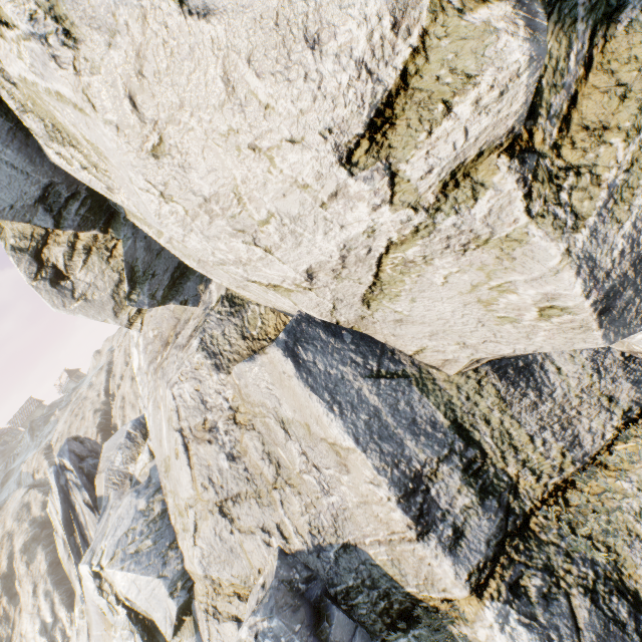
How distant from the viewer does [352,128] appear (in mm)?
2836

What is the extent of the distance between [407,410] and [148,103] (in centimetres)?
582

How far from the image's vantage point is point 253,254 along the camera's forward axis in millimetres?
5035

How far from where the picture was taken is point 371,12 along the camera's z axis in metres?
2.24

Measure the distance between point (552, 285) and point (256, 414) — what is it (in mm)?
6212

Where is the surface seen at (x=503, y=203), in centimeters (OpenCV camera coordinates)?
(165, -107, 292)

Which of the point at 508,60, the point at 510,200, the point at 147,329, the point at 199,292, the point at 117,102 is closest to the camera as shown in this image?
the point at 508,60

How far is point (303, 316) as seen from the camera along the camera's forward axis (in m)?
6.31

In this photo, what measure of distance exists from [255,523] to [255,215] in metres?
7.02

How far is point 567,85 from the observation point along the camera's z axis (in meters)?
2.61

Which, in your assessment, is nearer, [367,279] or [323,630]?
[367,279]

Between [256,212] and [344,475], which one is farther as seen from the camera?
[344,475]

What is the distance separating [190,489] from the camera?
8.74 metres

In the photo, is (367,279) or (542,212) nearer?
(542,212)

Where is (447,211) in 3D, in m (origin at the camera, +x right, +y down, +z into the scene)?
(1.23, -1.06, 3.11)

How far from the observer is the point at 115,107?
4.10m

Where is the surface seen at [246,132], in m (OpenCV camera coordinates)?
(-0.80, -2.02, 3.44)

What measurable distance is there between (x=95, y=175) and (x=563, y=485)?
30.9 ft

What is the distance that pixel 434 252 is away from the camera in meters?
3.64

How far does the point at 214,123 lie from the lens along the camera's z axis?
3590mm

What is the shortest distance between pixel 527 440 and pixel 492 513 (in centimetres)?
131

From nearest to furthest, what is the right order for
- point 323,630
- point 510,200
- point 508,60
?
point 508,60, point 510,200, point 323,630

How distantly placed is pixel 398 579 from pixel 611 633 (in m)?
3.03
